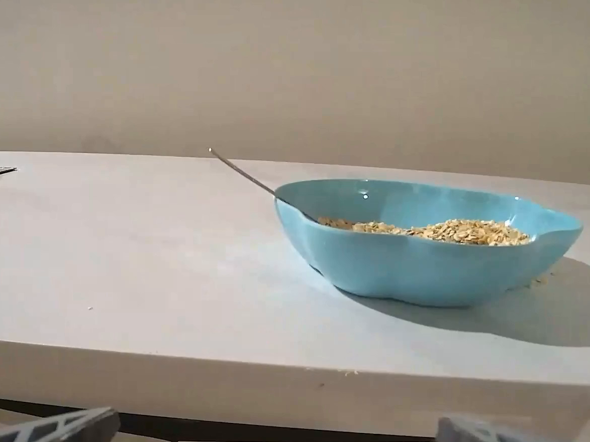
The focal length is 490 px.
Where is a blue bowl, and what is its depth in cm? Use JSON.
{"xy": [378, 265], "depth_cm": 28.9}
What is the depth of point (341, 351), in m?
0.256
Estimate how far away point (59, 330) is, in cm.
26.3
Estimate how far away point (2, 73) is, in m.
1.125
